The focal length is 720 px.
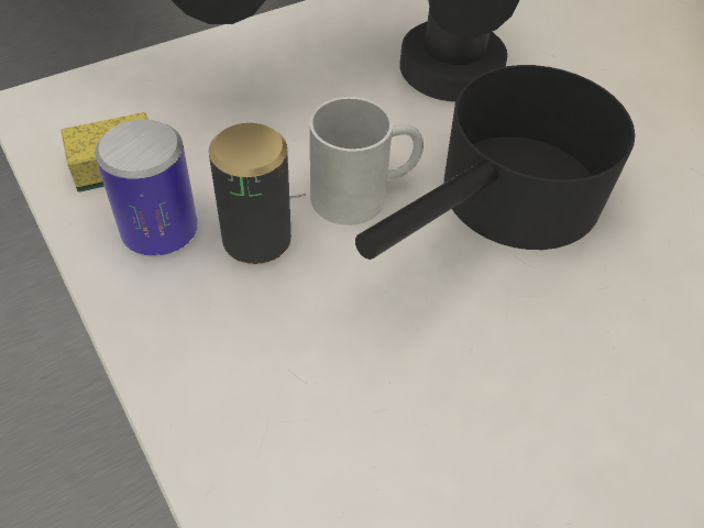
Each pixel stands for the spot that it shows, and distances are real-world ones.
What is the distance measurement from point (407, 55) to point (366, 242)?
14.89 inches

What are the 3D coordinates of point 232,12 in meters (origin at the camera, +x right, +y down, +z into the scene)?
(-0.108, -0.227, 0.655)

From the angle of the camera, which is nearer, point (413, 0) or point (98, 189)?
point (98, 189)

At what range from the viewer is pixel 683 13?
98.7 cm

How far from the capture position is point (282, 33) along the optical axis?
922mm

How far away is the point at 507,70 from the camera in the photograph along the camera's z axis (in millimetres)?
738

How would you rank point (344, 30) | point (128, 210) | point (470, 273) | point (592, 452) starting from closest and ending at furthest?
point (592, 452) < point (128, 210) < point (470, 273) < point (344, 30)

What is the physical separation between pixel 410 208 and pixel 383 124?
144mm

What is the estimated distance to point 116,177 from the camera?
60.4cm

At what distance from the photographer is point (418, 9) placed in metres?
0.969

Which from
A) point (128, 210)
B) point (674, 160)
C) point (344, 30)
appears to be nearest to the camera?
point (128, 210)

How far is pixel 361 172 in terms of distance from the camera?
0.665 m

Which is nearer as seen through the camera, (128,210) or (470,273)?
(128,210)

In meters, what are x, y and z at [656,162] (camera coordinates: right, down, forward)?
(0.334, -0.112, 0.795)

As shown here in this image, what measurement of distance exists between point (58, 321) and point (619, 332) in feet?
4.030

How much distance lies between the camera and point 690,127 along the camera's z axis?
835 millimetres

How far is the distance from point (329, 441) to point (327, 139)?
30.2 cm

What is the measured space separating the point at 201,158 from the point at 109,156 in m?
0.169

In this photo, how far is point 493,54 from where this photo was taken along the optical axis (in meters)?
0.851

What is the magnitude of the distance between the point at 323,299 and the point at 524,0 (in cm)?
57.7

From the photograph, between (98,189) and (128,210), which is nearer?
(128,210)

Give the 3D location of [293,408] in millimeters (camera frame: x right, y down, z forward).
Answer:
(-48, 118, 591)

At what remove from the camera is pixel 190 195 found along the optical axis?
2.191 ft
